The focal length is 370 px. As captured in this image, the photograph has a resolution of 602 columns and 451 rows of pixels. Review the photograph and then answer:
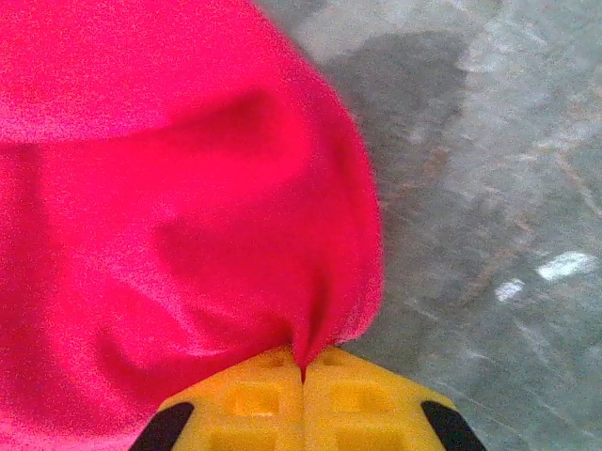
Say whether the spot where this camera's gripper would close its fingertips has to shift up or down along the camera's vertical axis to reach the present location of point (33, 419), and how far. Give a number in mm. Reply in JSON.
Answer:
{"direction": "down", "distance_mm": 19}

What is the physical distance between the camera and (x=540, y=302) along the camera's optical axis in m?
0.078

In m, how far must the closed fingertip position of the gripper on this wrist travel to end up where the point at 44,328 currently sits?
0.069

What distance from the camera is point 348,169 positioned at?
7.6 centimetres

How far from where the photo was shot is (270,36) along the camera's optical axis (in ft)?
0.231

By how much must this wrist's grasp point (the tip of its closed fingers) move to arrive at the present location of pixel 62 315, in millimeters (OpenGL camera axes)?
(-63, 11, -1)

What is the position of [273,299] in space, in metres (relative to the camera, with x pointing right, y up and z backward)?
(-0.007, -0.017, -0.082)

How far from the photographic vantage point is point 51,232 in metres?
0.089

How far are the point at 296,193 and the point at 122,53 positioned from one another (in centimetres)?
4.6

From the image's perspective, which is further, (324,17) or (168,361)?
(168,361)

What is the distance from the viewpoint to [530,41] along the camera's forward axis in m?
0.065

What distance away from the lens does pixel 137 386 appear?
0.311 feet

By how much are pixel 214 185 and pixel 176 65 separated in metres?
0.025

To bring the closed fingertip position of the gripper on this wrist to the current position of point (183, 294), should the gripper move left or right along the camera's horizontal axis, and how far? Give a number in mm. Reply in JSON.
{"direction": "left", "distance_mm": 28}

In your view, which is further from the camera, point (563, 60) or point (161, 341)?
point (161, 341)

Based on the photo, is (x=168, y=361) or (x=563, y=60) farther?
(x=168, y=361)

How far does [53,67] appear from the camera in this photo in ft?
0.256

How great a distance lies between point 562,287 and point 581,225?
14 millimetres

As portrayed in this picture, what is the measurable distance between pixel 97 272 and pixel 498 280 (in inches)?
3.68

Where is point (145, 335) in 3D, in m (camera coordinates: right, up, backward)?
(-0.040, -0.028, -0.091)

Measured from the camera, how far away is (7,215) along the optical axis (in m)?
0.087

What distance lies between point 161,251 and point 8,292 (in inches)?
1.75

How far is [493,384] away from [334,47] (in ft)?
0.275

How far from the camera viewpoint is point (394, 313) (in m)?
0.086

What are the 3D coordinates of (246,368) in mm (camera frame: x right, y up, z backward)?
(-12, -31, -76)
